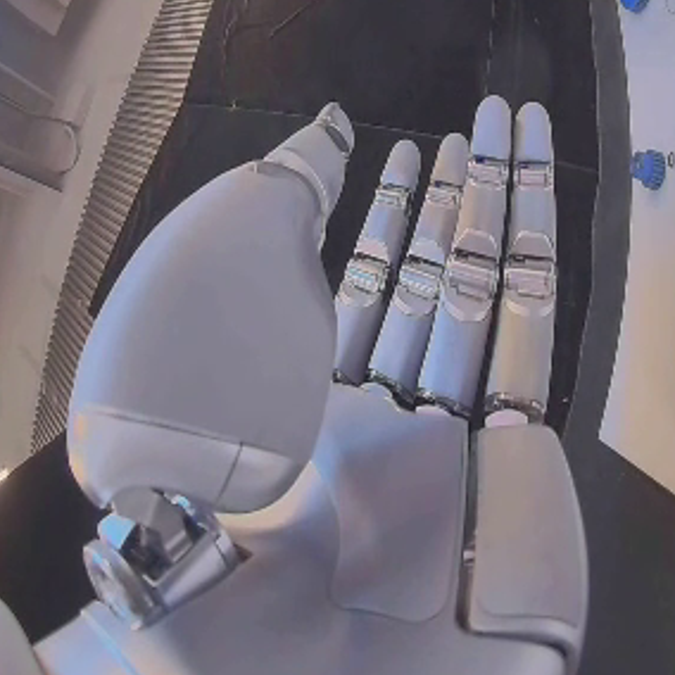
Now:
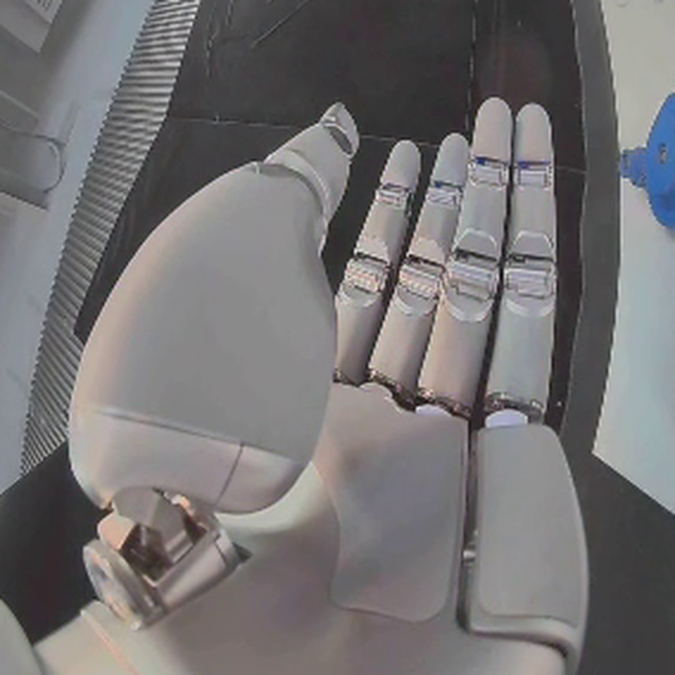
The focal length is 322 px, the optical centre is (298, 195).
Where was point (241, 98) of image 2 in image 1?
[258, 86]
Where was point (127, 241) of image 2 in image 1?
[142, 224]
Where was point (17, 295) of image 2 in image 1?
[31, 275]
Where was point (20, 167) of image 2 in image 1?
[35, 149]
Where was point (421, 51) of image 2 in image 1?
[438, 44]
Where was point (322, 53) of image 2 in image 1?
[339, 43]
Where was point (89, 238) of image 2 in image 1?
[104, 221]
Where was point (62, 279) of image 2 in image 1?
[77, 260]
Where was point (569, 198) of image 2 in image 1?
[580, 197]
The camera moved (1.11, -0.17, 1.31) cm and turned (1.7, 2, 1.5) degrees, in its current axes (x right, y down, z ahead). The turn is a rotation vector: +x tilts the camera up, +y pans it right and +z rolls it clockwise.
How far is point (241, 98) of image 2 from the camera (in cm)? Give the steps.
In image 1: (258, 86)
Lens distortion: too large to triangulate
Depth by eye ≈ 101.4 cm
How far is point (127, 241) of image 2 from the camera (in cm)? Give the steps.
In image 1: (142, 224)
Lens distortion: too large to triangulate
Depth by eye ≈ 102.4 cm
